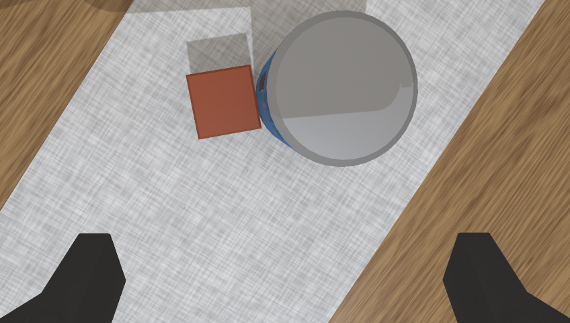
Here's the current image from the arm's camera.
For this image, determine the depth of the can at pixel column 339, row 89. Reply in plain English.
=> Measured from the camera, the can at pixel column 339, row 89 is 20.9cm away.
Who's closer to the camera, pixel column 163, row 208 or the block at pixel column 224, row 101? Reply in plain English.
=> Looking at pixel column 163, row 208 and the block at pixel column 224, row 101, the camera sits closer to the block at pixel column 224, row 101.
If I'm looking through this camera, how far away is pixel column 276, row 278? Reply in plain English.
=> The distance between the lens and pixel column 276, row 278 is 33.1cm.
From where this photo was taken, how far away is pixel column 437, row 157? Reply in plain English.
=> From the viewpoint of this photo, pixel column 437, row 157 is 33.5cm away.
